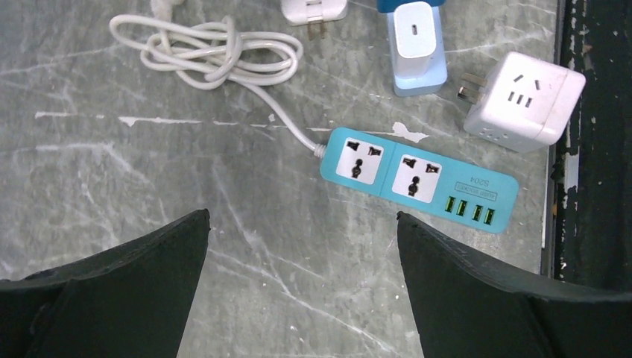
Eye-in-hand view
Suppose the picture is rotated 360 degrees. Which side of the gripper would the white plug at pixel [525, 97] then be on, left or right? right
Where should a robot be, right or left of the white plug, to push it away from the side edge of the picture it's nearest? right
